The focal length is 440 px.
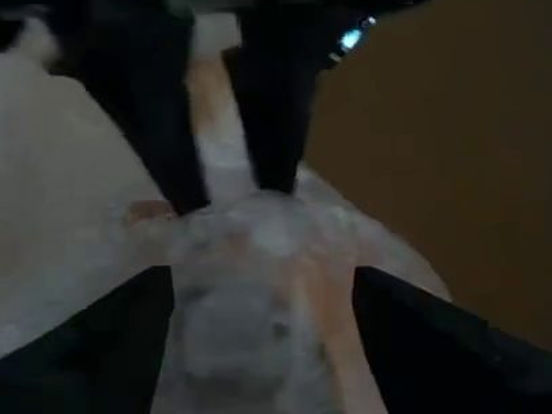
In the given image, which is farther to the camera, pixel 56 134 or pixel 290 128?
pixel 56 134

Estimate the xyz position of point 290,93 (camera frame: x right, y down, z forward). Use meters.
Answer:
(0.005, -0.044, 0.175)

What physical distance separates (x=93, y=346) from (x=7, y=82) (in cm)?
24.3

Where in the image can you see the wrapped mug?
(256,260)

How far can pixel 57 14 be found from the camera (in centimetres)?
10.6

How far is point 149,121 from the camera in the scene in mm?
140

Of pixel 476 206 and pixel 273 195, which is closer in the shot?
pixel 273 195

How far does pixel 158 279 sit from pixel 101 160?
0.616 feet

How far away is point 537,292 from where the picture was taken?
270 millimetres

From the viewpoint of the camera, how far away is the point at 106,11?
113 millimetres

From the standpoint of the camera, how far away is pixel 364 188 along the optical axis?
1.093 feet

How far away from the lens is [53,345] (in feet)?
0.20

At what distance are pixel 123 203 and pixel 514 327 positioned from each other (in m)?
0.24

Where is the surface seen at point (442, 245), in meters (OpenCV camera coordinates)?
(0.105, 0.025, 0.299)

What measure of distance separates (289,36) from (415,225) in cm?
18.2

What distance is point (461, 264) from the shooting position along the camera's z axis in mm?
292

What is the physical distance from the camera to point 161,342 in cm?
9.3

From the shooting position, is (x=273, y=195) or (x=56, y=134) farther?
(x=56, y=134)
